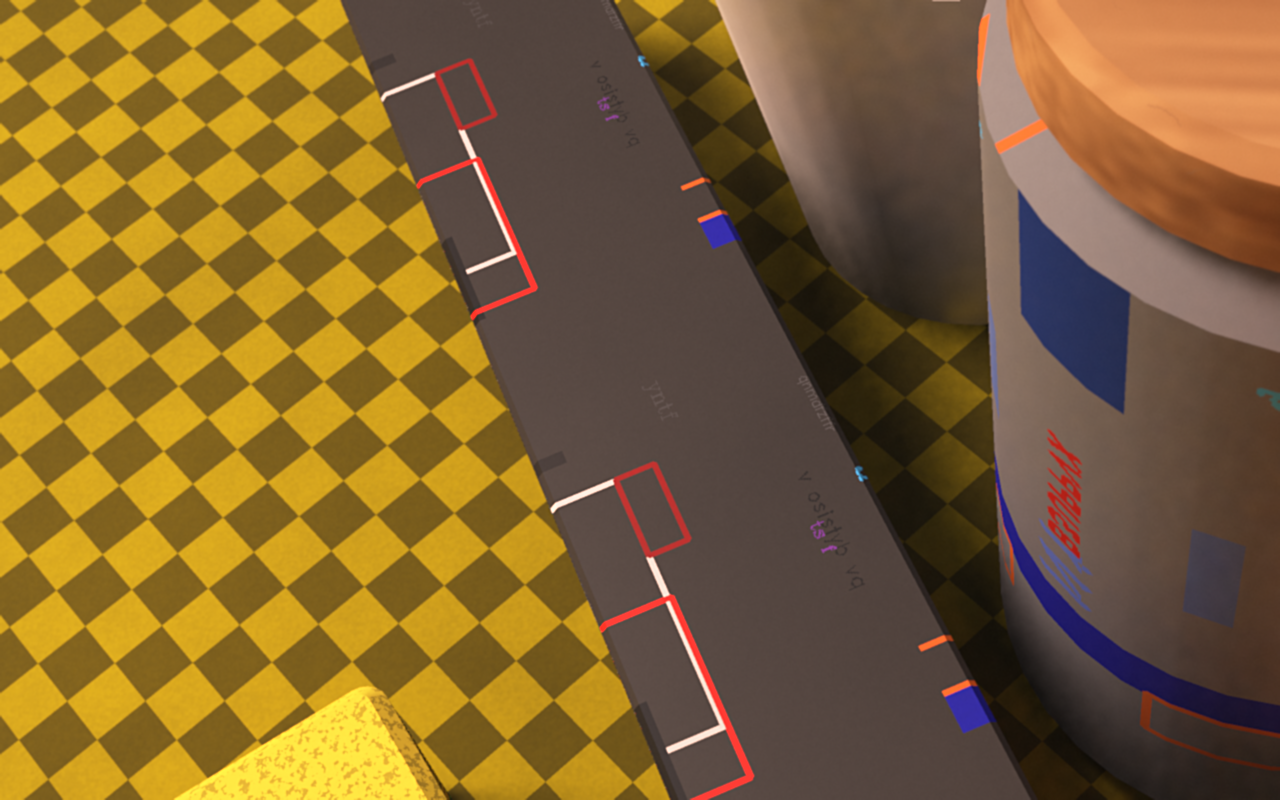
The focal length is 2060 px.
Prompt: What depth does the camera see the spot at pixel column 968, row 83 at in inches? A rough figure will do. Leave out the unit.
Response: 10

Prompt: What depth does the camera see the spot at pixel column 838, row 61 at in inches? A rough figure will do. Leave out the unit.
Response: 10

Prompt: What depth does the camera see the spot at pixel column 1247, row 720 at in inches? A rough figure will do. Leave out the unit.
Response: 9

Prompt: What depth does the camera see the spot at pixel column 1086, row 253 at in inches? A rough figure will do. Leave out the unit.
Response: 7

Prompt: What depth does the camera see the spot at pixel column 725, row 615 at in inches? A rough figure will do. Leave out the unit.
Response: 9

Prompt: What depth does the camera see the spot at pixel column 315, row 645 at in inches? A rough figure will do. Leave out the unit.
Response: 12

